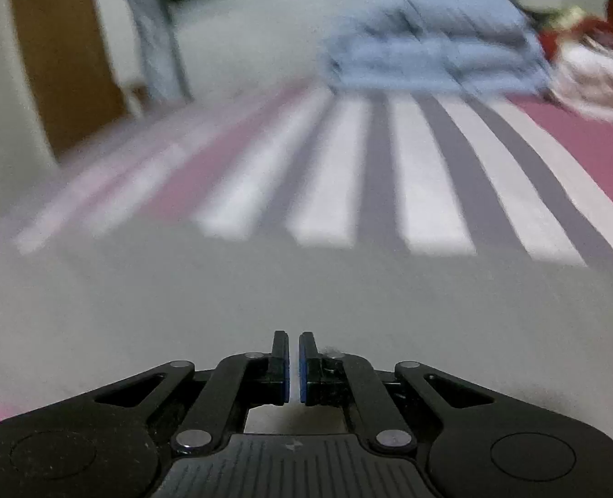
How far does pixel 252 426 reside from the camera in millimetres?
134

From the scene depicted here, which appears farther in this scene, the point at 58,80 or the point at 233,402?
the point at 58,80

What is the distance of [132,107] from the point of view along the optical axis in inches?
62.54

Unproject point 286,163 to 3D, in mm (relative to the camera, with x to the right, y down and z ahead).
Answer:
(-23, -102, 398)

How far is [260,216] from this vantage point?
0.304 metres

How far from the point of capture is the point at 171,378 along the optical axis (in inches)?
3.03

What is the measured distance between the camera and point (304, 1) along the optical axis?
125.0 cm

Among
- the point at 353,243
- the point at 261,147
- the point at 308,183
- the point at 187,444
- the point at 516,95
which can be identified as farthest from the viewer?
the point at 516,95

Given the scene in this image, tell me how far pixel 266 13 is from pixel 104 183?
129.0 cm

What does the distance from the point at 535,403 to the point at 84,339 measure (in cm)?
29.0

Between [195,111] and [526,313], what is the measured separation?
877 mm

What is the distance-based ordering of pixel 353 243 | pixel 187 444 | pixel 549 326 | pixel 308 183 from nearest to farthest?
pixel 187 444
pixel 549 326
pixel 353 243
pixel 308 183

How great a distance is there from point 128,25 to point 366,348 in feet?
6.282

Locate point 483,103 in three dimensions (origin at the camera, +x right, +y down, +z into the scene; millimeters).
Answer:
(339, -279, 544)

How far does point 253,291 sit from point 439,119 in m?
0.420

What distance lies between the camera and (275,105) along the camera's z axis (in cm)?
68.0

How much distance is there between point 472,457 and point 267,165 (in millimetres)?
389

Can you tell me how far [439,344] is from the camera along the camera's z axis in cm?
17.0

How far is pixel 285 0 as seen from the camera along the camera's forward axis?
4.123 feet

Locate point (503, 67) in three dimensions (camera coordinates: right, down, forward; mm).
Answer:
(436, -403, 578)

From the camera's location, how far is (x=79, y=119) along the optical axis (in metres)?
1.626

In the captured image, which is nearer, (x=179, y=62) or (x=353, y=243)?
(x=353, y=243)
